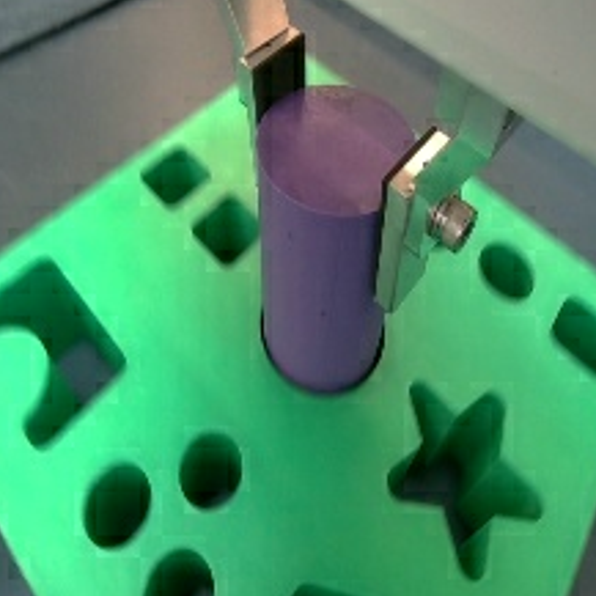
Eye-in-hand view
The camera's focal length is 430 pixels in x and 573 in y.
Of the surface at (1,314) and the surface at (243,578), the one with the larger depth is the surface at (1,314).
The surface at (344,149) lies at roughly 126 mm from the camera.
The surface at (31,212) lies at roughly 263 mm from the camera.
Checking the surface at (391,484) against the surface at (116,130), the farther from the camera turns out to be the surface at (116,130).
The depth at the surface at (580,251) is 271 mm.
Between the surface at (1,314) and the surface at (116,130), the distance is 153 mm.
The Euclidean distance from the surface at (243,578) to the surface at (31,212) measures 222 mm.
